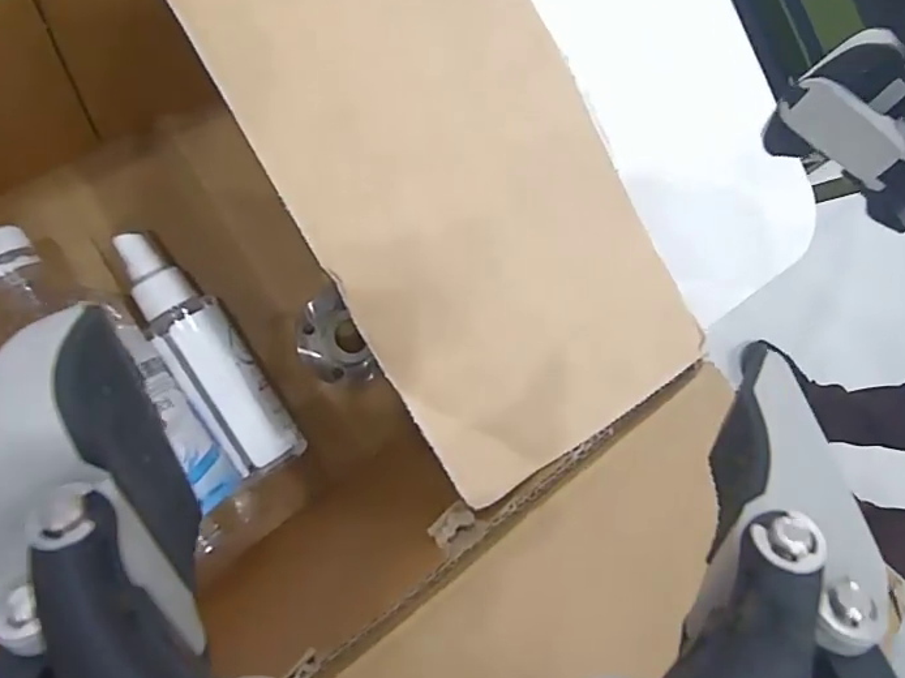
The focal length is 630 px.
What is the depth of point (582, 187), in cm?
24.3
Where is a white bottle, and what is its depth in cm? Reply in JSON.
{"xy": [188, 327], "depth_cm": 30.5}
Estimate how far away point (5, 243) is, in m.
0.289
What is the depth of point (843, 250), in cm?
144.0
